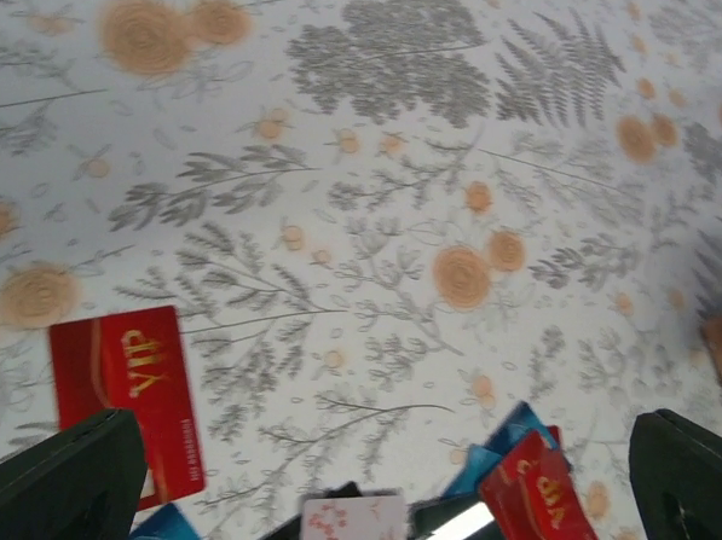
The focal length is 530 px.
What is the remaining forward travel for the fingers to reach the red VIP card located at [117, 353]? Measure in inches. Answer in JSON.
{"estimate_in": 4.6}

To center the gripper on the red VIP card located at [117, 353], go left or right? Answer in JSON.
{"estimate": "left"}

